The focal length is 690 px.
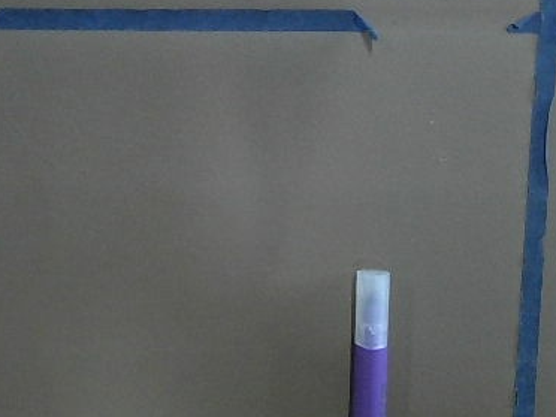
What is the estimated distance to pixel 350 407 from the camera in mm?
339

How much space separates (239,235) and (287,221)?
2.4cm

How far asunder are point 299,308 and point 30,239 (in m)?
0.14

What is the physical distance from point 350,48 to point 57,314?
7.51 inches

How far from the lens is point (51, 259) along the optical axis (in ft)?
1.09

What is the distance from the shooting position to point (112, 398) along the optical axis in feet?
1.11

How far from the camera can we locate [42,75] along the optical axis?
12.76 inches

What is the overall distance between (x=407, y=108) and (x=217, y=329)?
140 mm

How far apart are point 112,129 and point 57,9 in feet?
0.20

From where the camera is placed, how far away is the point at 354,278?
33.5 cm

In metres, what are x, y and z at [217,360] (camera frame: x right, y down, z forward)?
(-0.030, 0.075, 0.338)

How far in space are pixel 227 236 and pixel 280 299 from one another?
0.04m

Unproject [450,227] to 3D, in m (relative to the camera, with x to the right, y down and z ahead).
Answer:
(0.082, 0.009, 0.334)

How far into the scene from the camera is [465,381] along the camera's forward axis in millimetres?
341

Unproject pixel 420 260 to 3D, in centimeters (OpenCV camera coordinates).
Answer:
(6.8, 2.5, 33.5)

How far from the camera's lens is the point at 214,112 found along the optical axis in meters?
0.33

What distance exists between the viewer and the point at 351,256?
0.33 m

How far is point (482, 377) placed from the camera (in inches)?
13.41
